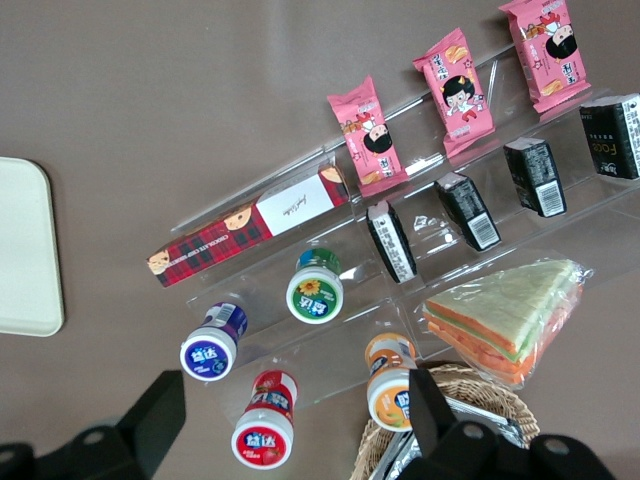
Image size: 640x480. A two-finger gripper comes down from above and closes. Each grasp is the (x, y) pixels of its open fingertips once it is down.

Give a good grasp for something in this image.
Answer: [[418, 119], [485, 75]]

